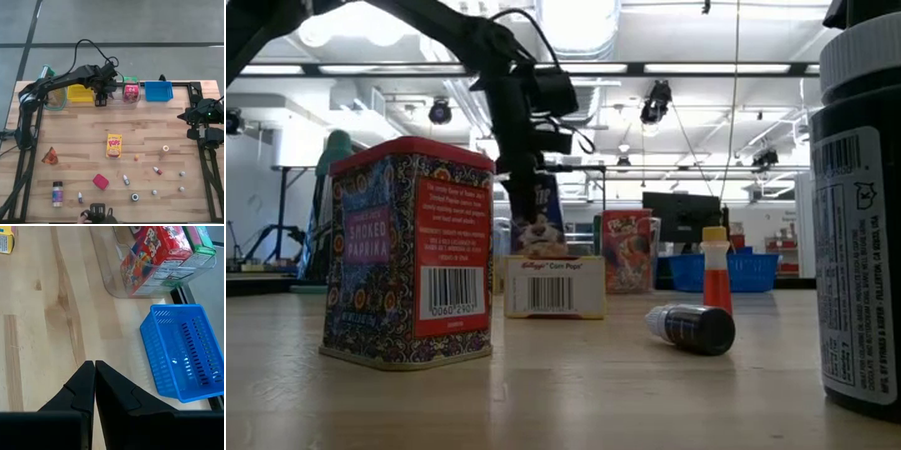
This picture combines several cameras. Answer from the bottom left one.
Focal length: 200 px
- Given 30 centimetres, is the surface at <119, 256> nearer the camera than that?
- No
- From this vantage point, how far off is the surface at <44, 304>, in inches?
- 12.6 inches
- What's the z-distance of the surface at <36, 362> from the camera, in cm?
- 28.3 centimetres
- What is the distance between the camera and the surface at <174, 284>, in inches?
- 14.7 inches
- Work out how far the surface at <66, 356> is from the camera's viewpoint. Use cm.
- 30.6 centimetres
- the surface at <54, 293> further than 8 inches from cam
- Yes
